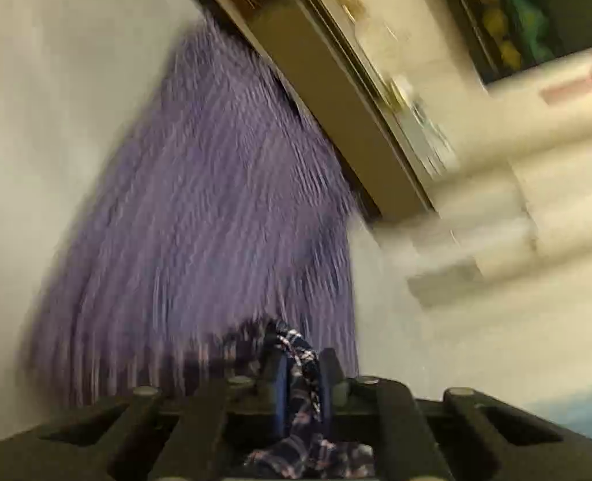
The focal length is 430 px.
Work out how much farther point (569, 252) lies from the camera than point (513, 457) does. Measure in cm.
167.4 cm

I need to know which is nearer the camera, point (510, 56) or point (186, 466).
point (186, 466)

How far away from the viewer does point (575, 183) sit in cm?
160.1 cm

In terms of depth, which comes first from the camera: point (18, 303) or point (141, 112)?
point (18, 303)

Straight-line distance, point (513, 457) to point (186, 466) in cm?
5.5 cm

